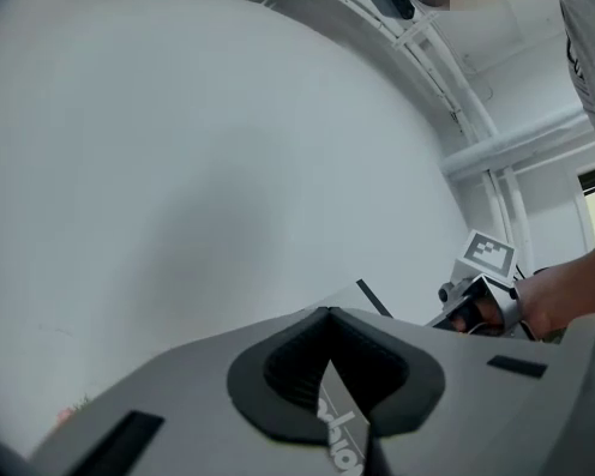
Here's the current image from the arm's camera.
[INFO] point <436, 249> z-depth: 781 mm
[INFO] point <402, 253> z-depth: 632 mm
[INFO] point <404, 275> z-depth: 619 mm
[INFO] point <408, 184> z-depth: 740 mm
